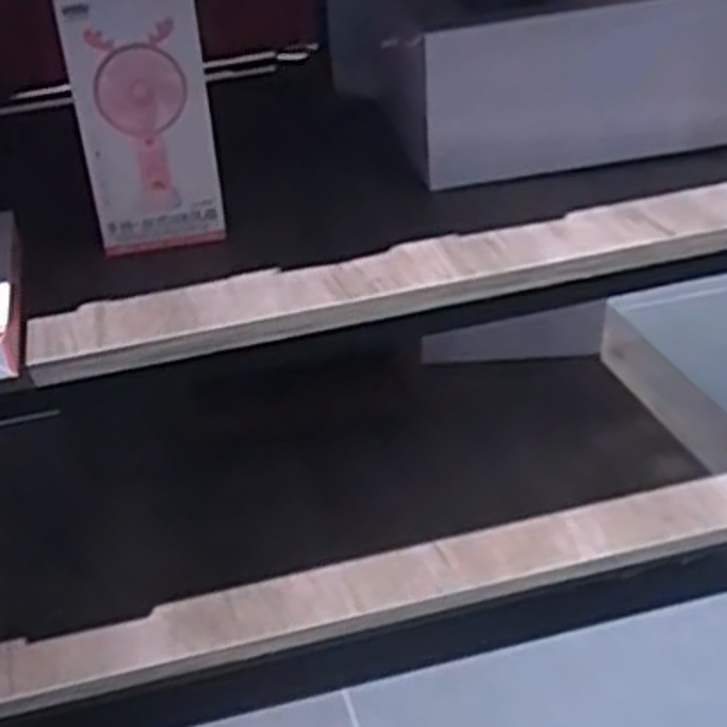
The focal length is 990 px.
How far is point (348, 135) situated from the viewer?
4.384ft

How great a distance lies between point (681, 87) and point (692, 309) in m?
0.921

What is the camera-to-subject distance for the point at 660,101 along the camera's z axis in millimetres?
1039

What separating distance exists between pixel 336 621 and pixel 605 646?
1.097 ft

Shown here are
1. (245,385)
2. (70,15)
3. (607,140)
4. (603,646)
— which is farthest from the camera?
(245,385)

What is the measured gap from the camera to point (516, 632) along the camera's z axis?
1160 millimetres

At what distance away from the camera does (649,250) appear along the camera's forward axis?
3.066 feet

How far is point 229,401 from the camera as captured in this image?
133.8 centimetres

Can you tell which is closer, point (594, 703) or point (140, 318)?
point (140, 318)

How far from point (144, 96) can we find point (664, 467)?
80.8 centimetres

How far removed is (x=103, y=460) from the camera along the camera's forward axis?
1.318m

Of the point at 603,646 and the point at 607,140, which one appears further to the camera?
the point at 603,646

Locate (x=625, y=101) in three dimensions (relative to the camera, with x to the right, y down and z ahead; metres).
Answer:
(0.264, -0.266, 1.037)

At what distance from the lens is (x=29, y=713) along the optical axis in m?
1.006

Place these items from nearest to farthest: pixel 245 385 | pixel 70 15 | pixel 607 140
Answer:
1. pixel 70 15
2. pixel 607 140
3. pixel 245 385

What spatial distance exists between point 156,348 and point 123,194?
0.649ft

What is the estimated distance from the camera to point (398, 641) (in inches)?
43.69

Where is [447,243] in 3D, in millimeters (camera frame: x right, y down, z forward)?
(77, -112, 937)

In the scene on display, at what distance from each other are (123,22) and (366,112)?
21.31 inches

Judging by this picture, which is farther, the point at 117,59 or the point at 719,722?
the point at 719,722

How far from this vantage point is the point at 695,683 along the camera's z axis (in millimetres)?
1132

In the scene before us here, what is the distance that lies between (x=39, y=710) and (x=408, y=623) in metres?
0.399

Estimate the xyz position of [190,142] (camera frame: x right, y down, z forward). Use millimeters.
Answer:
(-162, -206, 917)
